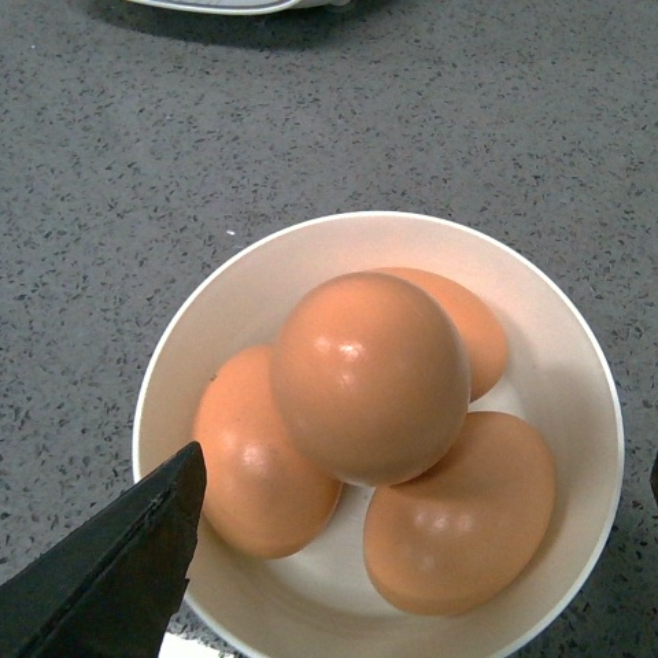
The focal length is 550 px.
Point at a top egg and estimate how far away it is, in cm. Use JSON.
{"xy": [372, 374], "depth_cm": 10.0}
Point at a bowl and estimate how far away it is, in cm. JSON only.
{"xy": [580, 372], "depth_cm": 14.0}
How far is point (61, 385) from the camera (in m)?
0.185
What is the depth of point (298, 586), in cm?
14.7
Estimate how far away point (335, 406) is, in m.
0.103
